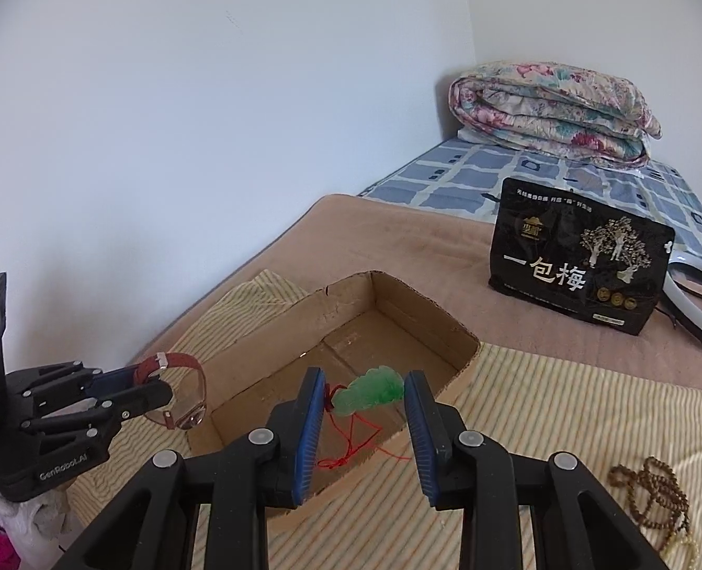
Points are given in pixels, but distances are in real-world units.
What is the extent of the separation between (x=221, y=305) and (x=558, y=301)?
474mm

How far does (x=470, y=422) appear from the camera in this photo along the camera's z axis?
270 millimetres

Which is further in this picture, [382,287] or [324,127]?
[324,127]

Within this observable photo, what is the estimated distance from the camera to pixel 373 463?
22.8cm

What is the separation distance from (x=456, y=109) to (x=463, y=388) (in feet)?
3.24

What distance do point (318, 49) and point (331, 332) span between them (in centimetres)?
55.4

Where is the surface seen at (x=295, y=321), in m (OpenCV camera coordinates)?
(-0.061, 0.040, 0.347)

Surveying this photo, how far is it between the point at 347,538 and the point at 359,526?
0.050 feet

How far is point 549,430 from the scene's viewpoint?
0.788 feet

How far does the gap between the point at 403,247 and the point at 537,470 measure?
46.9 cm

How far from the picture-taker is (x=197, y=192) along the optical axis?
0.45 meters

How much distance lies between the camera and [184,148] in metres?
0.40

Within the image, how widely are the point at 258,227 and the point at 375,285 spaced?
0.29 meters

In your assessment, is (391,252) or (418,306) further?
(391,252)

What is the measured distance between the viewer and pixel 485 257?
466 millimetres

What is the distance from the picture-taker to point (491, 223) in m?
0.53

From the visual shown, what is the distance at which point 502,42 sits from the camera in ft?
3.36

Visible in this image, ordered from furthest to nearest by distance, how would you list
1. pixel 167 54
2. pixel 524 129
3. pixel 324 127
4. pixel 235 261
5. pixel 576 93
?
pixel 524 129
pixel 576 93
pixel 324 127
pixel 235 261
pixel 167 54

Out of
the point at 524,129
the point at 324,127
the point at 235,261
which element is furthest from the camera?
the point at 524,129

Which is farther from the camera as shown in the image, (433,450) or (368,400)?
(368,400)

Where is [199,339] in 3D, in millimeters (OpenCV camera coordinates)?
(-211, 74, 408)

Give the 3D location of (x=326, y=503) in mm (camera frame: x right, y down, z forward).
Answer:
(-22, 186, 228)

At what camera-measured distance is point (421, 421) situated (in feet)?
0.28
